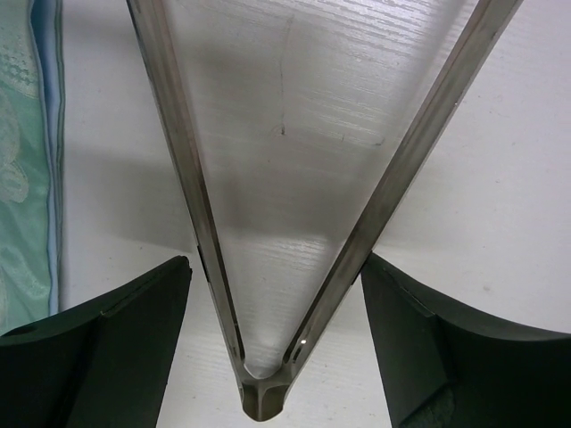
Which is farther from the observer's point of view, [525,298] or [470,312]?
[525,298]

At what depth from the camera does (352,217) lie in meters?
0.148

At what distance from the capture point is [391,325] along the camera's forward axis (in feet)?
0.350

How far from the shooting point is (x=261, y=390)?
0.653 feet

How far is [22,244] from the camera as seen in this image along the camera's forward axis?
0.149 metres

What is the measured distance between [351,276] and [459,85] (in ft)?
0.295

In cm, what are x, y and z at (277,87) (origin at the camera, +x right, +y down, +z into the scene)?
(-0.4, -4.6, 12.4)

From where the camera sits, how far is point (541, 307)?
0.555ft

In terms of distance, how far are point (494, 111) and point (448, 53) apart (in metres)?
0.028

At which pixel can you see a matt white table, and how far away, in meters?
[294,90], 0.125 meters

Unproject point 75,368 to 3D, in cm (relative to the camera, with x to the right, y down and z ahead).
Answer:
(-4.3, 3.1, 7.0)

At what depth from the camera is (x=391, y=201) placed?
14.5cm

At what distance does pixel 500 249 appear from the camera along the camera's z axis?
0.154 m

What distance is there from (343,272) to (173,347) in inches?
3.08

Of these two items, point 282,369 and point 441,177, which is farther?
point 282,369

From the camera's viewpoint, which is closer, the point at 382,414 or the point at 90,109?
the point at 90,109

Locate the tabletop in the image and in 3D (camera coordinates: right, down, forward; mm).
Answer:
(500, 179), at (85, -15, 139)

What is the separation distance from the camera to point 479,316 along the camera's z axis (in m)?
0.080

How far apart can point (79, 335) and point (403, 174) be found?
0.119 m
